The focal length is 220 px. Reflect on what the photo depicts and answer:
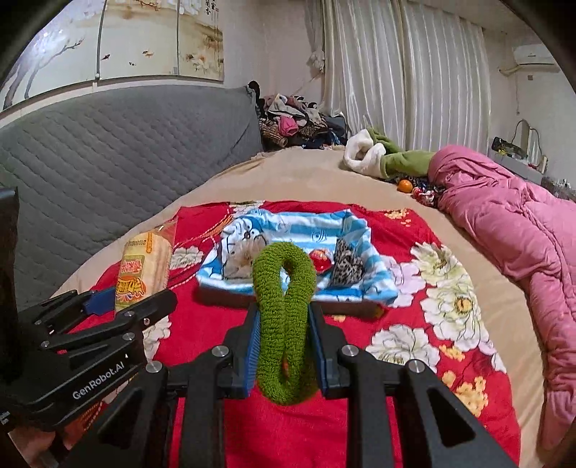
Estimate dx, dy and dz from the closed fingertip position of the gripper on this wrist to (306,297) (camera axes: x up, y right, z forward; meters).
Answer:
(0.013, 0.009, -0.017)

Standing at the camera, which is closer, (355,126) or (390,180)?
(390,180)

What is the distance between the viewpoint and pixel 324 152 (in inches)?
58.29

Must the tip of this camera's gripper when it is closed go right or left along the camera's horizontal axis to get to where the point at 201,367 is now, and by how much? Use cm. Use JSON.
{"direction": "left", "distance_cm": 3.0}

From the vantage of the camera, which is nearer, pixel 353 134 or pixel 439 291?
pixel 439 291

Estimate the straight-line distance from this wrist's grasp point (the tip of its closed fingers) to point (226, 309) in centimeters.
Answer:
26.2

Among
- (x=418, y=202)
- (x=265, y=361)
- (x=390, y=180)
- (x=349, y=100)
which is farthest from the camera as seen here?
(x=349, y=100)

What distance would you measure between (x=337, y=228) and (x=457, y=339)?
0.351 metres

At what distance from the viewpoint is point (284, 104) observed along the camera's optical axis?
5.794ft

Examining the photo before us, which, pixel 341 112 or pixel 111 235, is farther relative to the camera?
pixel 341 112

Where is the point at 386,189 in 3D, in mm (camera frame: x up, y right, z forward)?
(261, 422, 837)

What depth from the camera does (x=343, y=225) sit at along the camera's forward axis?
49.6 centimetres

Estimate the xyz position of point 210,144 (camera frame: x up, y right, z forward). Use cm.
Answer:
(60.8, -42.9, 110.5)

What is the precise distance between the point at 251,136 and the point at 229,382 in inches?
69.36

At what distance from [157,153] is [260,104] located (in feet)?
4.577

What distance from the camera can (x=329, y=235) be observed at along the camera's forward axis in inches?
20.16

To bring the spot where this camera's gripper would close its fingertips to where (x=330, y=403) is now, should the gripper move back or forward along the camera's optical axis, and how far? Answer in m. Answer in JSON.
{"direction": "forward", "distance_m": 0.083}

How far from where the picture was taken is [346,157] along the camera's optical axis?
1.058m

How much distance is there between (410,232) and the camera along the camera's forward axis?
489mm

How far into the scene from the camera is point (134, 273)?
5.47 inches

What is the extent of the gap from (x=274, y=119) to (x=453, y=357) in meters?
2.012

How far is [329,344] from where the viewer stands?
0.260ft

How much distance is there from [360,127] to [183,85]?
197.2 cm

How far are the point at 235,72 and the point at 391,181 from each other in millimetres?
1740

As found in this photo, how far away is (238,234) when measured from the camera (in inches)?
18.96

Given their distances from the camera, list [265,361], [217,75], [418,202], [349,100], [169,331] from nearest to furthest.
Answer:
1. [265,361]
2. [169,331]
3. [418,202]
4. [217,75]
5. [349,100]

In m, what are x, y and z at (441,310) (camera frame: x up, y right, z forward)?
(-0.101, 0.264, 0.299)
